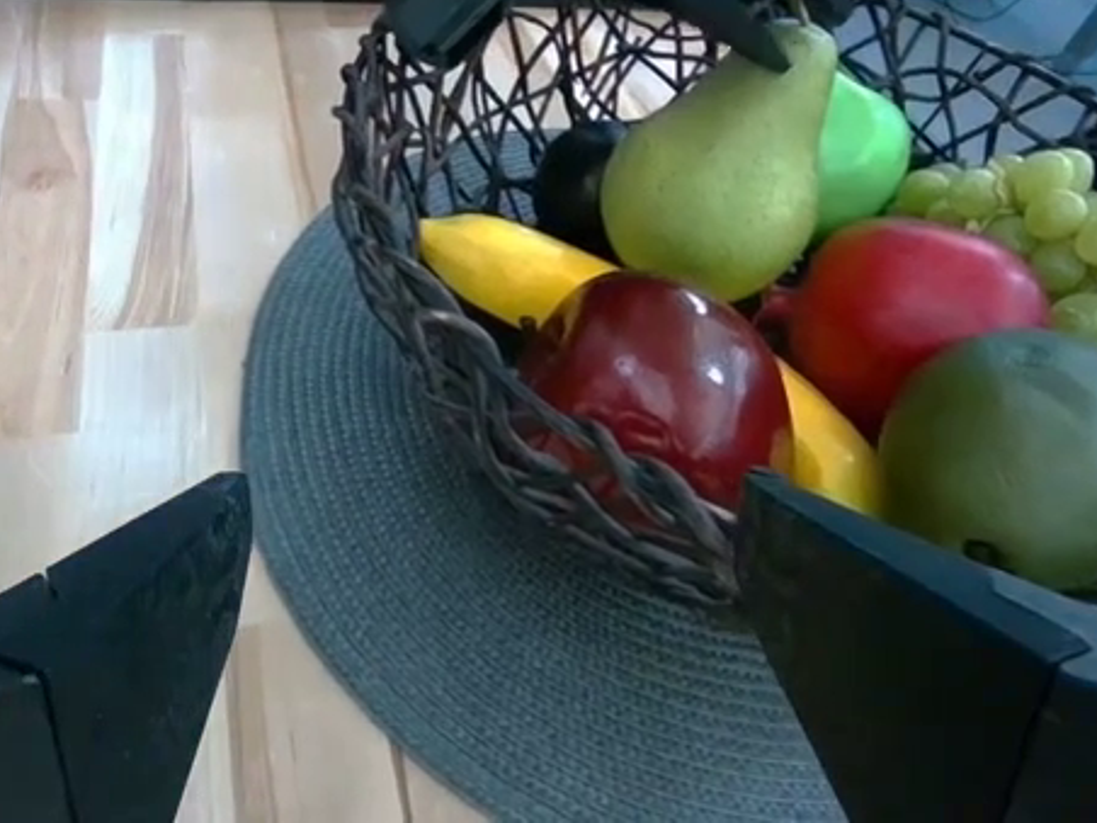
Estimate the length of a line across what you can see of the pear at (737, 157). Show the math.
Real size ≈ 6.5 cm
Edges: (622, 142), (817, 168)
Size in the image = sqrt((817 - 622)^2 + (168 - 142)^2) = 197 px
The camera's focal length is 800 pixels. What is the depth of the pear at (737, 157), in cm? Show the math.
Depth = focal length * real size / size in the image = 800 * 6.5 / 197 = 26.4 cm
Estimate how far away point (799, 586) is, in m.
0.090
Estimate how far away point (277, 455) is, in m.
0.278
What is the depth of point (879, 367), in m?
0.259
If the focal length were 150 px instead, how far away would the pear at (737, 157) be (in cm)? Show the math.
Depth = focal length * real size / size in the image = 150 * 6.5 / 197 = 4.9 cm
